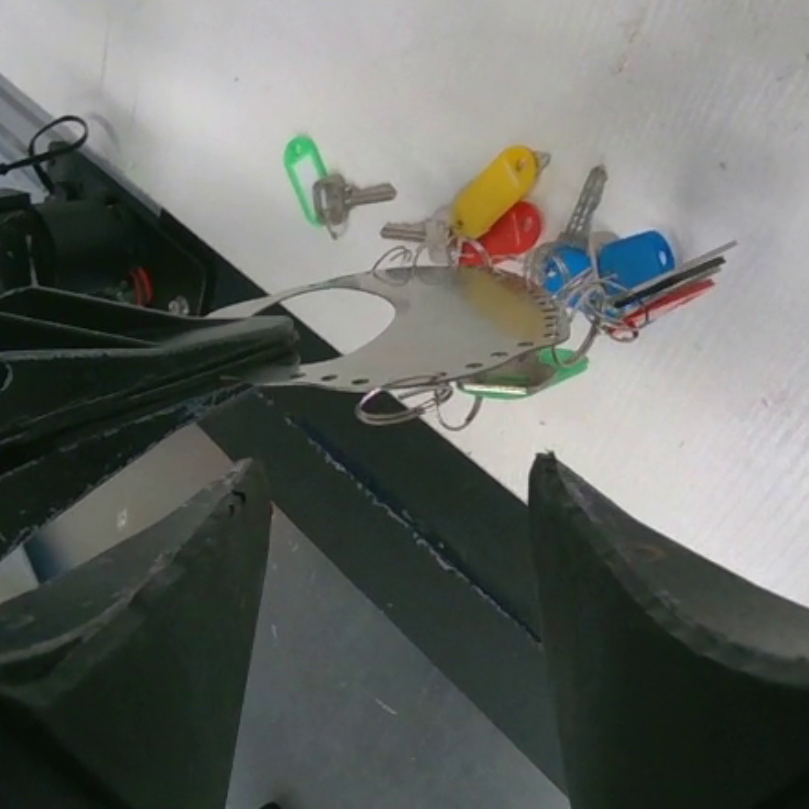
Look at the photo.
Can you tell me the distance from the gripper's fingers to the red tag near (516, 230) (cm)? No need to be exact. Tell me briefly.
22 cm.

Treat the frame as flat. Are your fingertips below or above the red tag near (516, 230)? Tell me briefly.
In the frame, the fingertips are below the red tag near (516, 230).

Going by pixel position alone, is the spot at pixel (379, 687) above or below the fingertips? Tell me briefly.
In the picture, the spot at pixel (379, 687) is below the fingertips.

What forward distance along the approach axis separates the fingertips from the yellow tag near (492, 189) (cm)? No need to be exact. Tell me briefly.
19 cm forward.

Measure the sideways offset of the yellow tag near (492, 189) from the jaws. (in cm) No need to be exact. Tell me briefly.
4 cm to the right, more or less.

